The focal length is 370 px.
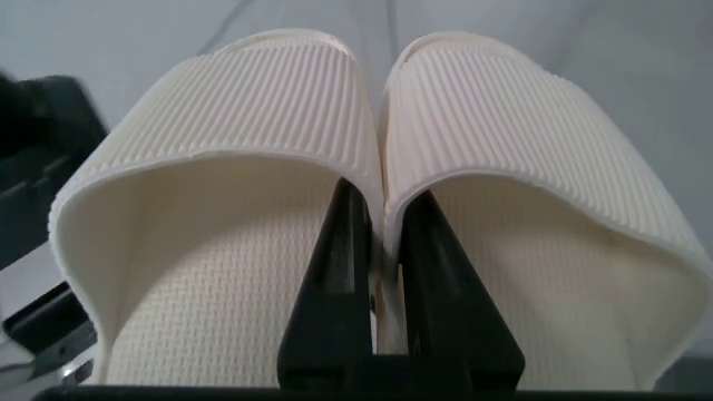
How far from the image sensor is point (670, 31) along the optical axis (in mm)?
327

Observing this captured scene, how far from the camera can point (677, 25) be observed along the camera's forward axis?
32.6 cm

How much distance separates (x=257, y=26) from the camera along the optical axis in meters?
0.87

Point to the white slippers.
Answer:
(256,145)
